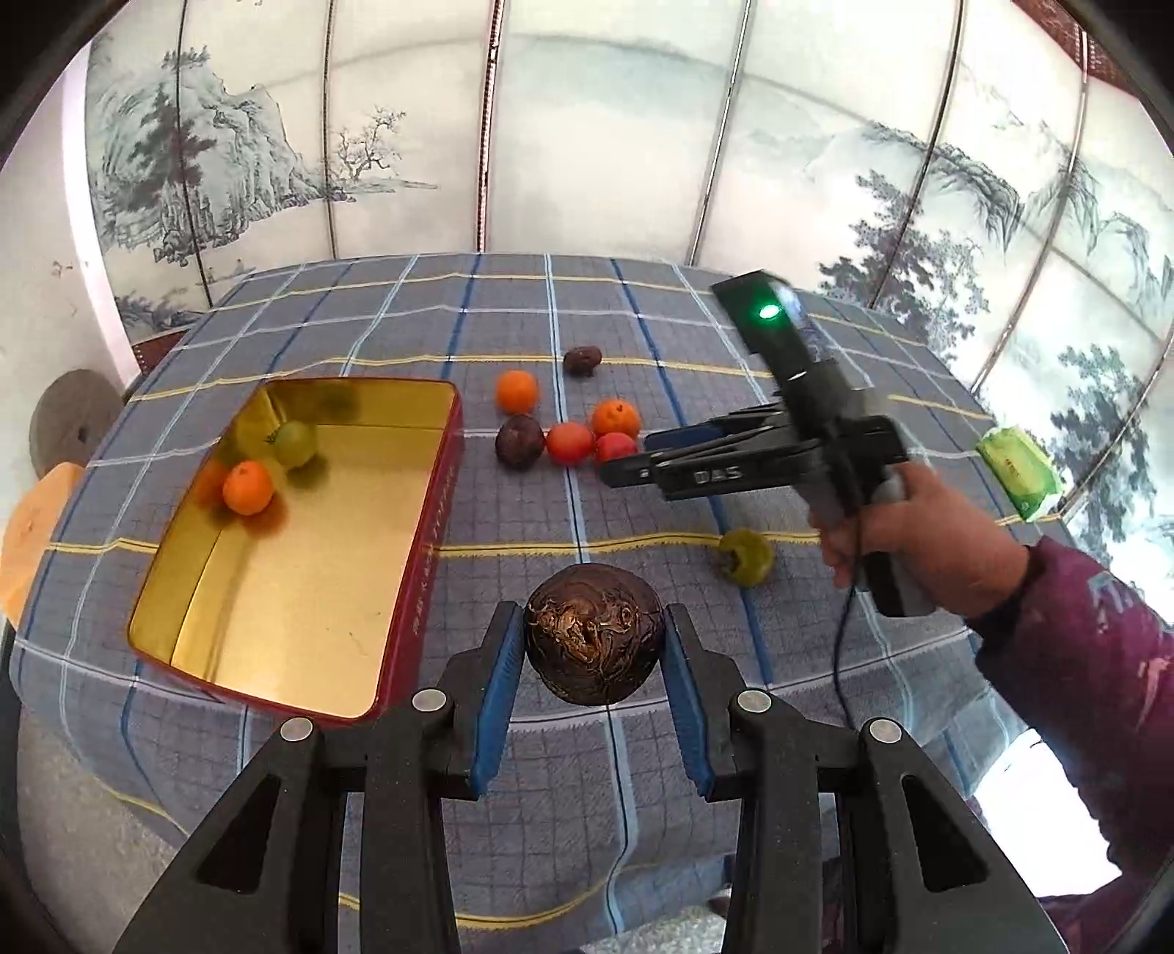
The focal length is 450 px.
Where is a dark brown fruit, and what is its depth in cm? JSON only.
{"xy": [519, 442], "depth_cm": 30.9}
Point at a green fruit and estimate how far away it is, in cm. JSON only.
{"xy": [295, 442], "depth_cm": 27.8}
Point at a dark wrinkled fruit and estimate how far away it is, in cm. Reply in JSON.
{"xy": [593, 621], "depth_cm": 10.3}
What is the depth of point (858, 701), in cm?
22.9
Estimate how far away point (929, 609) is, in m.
0.20
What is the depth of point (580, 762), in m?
0.20
